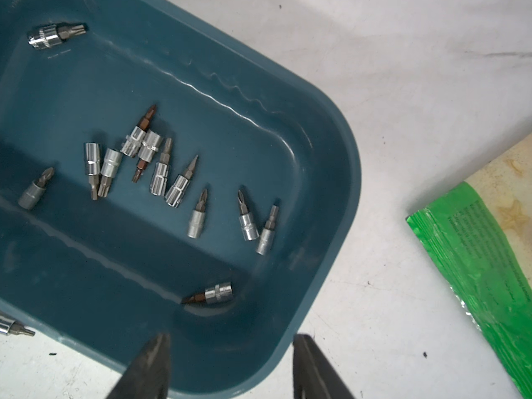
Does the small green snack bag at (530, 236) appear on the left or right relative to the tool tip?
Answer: right
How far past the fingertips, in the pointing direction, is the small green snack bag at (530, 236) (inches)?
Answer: roughly 3.6 in
